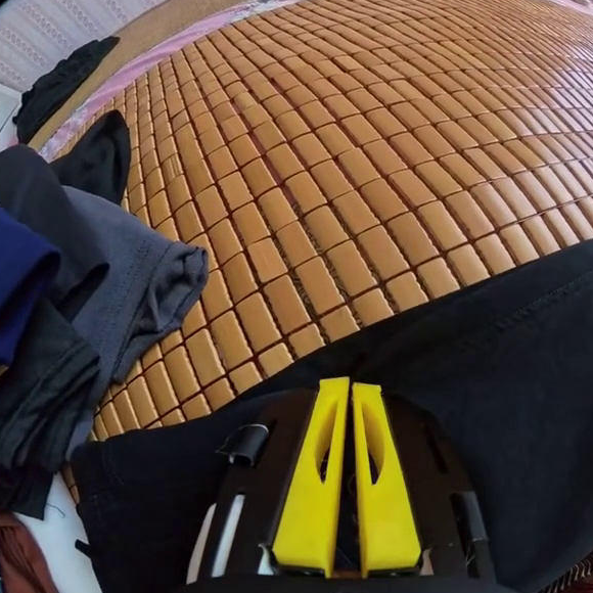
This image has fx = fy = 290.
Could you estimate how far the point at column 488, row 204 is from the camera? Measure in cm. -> It's about 20 cm away.
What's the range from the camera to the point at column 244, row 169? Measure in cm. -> That's 27 cm.
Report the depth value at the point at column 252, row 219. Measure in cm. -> The camera is 25 cm from the point at column 252, row 219.
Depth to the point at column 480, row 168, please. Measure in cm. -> 21 cm or so.
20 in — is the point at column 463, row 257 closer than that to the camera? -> Yes.
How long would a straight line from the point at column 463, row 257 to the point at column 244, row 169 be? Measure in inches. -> Approximately 8 in.
